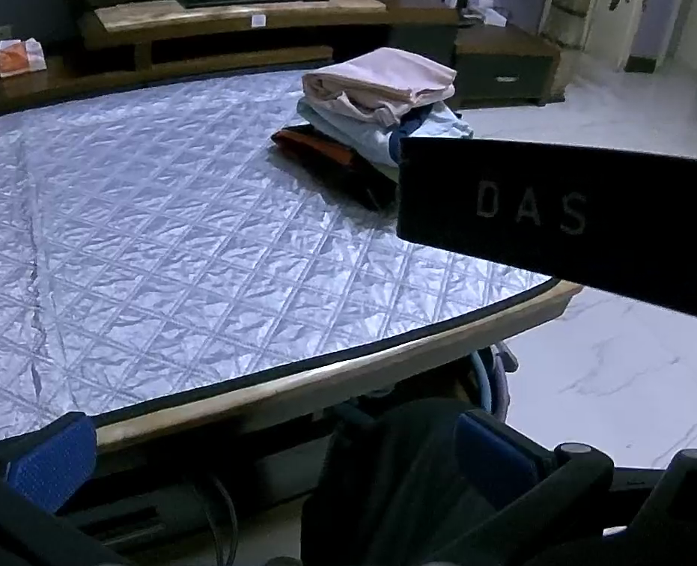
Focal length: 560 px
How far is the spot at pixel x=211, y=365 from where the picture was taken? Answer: ~0.497 m
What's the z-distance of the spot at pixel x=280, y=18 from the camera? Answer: ~1.380 m
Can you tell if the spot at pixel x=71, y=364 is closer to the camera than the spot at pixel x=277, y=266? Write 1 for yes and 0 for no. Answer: 1
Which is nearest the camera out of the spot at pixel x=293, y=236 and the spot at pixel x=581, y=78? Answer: The spot at pixel x=293, y=236
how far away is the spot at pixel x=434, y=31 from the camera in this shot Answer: ~1.649 m
